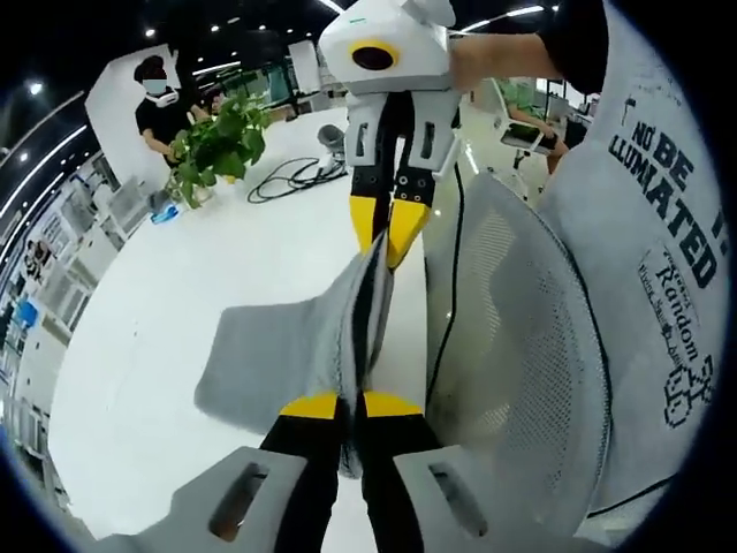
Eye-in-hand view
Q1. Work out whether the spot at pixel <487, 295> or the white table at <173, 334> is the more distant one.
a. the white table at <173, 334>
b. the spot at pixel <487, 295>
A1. a

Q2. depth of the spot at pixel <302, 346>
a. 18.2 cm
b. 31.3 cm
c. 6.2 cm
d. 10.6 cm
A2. b

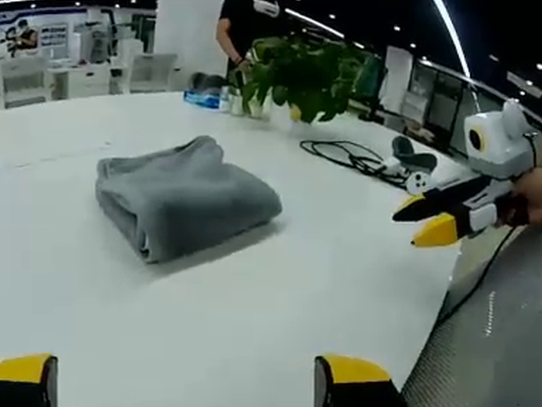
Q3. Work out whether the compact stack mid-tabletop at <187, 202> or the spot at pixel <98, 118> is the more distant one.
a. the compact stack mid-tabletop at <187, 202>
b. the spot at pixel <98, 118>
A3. b

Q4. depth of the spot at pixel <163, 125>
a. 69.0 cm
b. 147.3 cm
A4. a

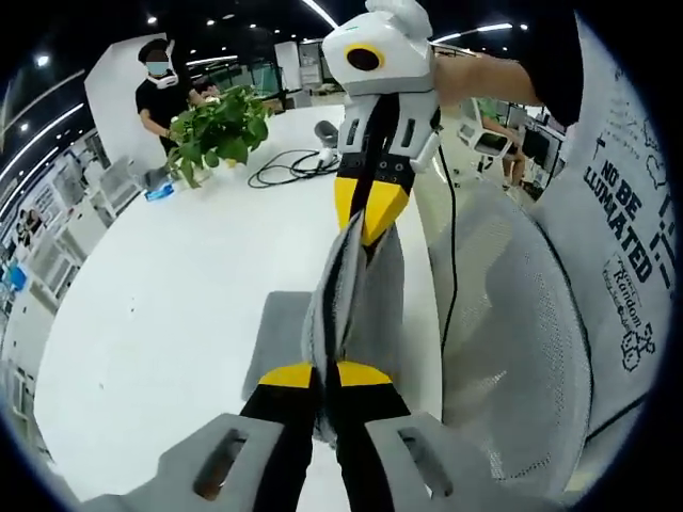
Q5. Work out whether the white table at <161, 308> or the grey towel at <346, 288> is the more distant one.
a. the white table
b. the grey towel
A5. a

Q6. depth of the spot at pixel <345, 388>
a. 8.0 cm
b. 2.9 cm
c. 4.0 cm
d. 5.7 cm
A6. a

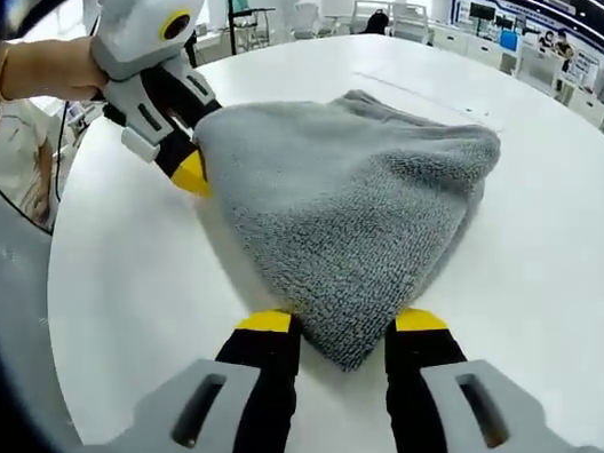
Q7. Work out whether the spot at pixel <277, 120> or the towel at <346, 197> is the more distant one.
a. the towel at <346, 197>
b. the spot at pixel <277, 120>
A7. b

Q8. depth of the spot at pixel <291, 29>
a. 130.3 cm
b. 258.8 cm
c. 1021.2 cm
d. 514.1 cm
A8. b

